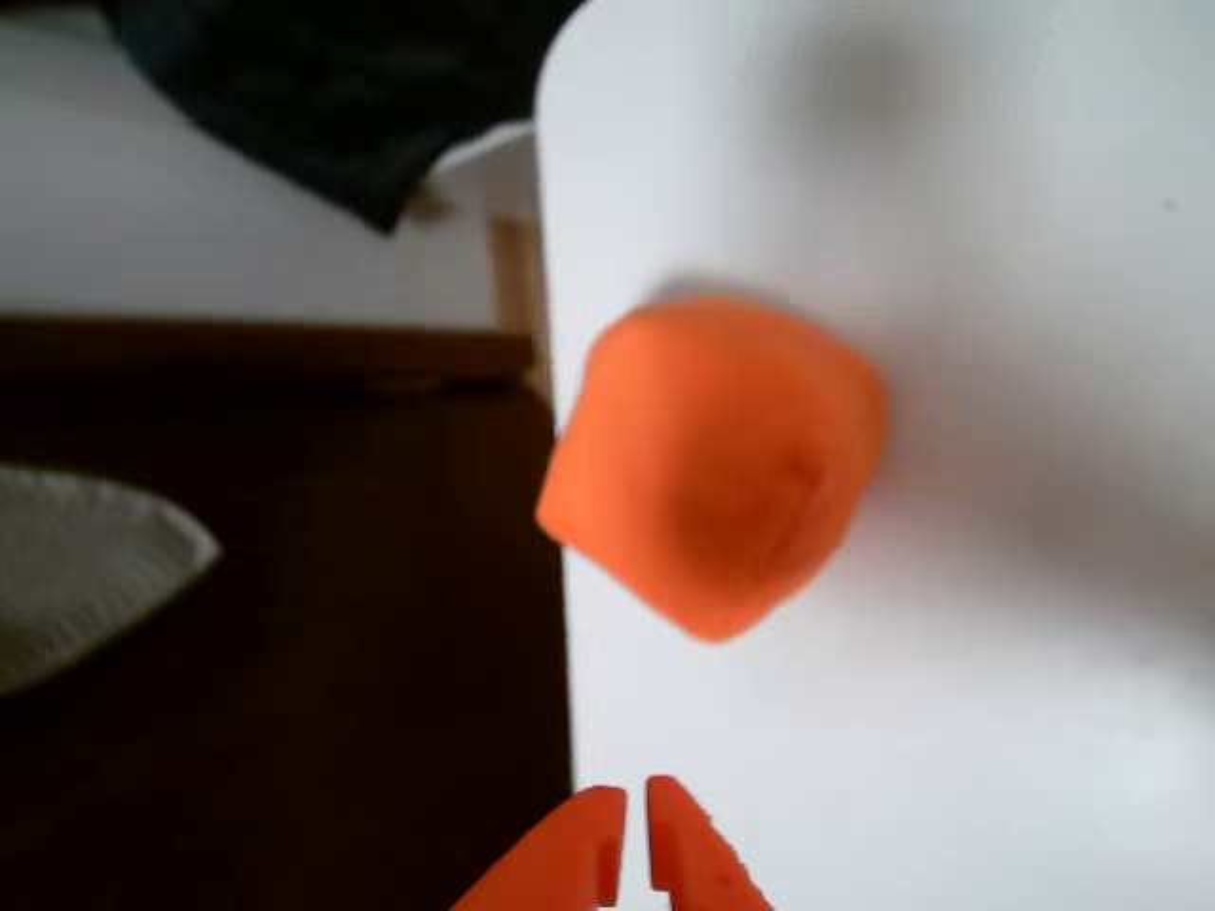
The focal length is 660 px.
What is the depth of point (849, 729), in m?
0.198
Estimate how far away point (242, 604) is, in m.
0.502
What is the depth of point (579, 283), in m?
0.220
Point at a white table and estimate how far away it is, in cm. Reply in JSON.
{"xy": [1026, 722], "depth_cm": 17.3}
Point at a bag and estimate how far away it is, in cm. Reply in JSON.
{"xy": [722, 462], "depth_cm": 15.8}
